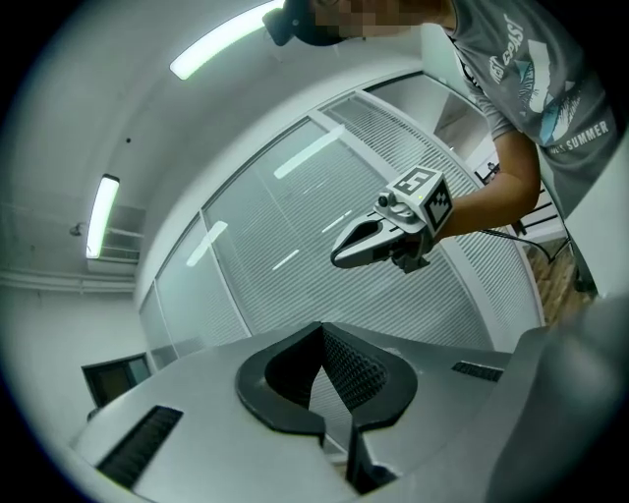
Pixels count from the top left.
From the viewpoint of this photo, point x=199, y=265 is 1113 millimetres away.
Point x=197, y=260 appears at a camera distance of 1127 millimetres.
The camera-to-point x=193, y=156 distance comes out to 1268 millimetres.
